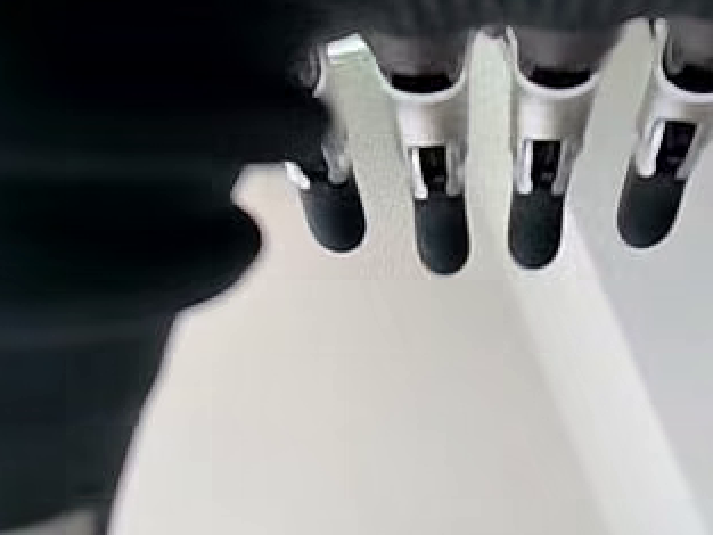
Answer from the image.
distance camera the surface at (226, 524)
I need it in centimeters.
151.1 cm
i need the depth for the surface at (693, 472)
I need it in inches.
46.5 in
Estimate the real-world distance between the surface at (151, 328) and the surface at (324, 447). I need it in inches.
60.2 in
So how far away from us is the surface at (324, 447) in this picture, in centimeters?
154.9 cm
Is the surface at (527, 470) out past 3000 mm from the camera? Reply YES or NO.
NO
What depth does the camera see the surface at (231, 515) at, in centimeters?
151.5 cm
